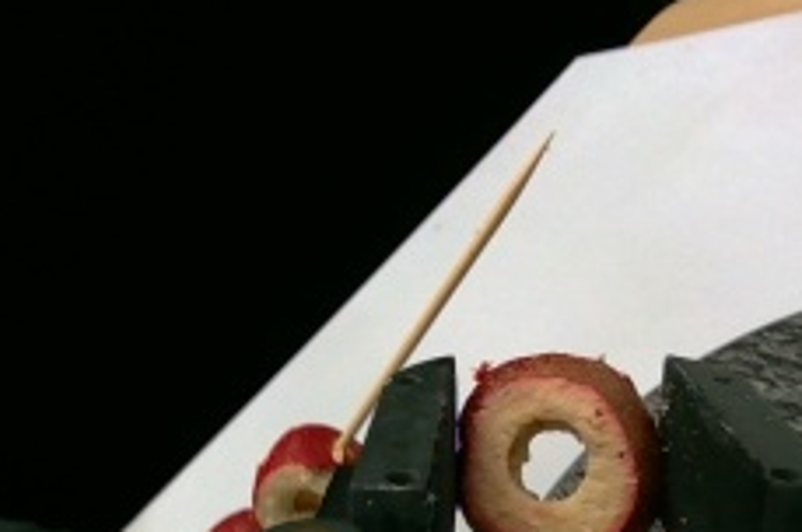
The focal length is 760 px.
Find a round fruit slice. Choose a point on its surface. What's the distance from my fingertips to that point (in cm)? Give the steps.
Where the fingertips would meet: pixel (555, 432), depth ≈ 11.2 cm
Round fruit slice: pixel (551, 393), depth ≈ 8.6 cm
Forward = object depth − fingertip depth = 8.6 − 11.2 = -2.6 cm
Right of the fingertips ≈ -0.3 cm
Down from the fingertips ≈ -0.6 cm
Distance = √(forward² + right² + down²) = √((-2.6)² + (-0.3)² + (-0.6)²) = 2.7 cm
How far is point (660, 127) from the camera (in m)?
0.411
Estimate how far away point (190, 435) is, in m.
1.236
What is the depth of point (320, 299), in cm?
130.8
